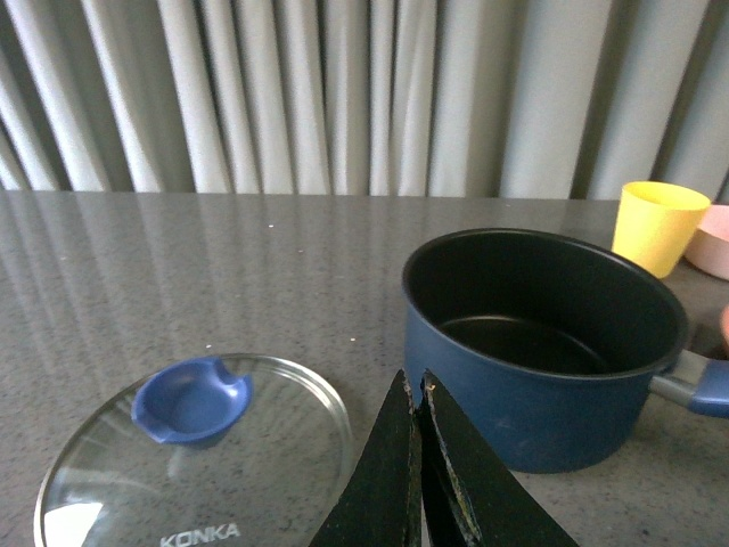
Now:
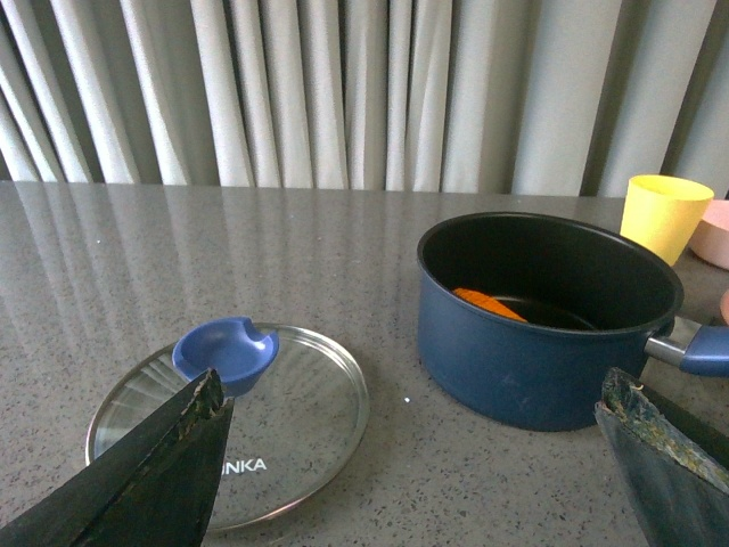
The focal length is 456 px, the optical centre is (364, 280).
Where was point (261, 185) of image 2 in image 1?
[239, 191]
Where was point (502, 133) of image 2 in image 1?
[490, 135]
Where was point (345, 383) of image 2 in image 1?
[328, 421]
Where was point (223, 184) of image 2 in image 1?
[199, 190]
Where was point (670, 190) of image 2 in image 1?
[665, 199]
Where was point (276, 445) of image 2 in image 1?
[251, 499]
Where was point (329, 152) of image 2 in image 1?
[310, 156]
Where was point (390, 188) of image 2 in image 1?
[374, 193]
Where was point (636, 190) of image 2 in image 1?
[629, 199]
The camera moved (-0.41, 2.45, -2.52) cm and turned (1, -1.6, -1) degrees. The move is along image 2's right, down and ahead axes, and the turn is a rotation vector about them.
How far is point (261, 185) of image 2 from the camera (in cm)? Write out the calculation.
In image 1: (239, 191)
Lens distortion: small
Corrected for the turn = (239, 191) rotated by (-1, 1.6, 1) degrees = (254, 198)
Parallax in y = 198 - 185 = 13 px
Pixels from centre = 198 - 280 = -82 px
Depth = (focal length · move down - pixels from centre · move ahead) / parallax = (456 · 2.45 - (-82) · (-2.52)) / 13 = (1117.2 - 206.64) / 13 = 910.56 / 13 = 70.0 cm
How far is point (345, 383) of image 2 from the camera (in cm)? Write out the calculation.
In image 1: (328, 421)
Lens distortion: small
Corrected for the turn = (328, 421) rotated by (-1, 1.6, 1) degrees = (338, 429)
Parallax in y = 429 - 383 = 46 px
Pixels from centre = 429 - 280 = 149 px
Depth = (focal length · move down - pixels from centre · move ahead) / parallax = (456 · 2.45 - 149 · (-2.52)) / 46 = (1117.2 - (-375.48)) / 46 = 1492.68 / 46 = 32.4 cm
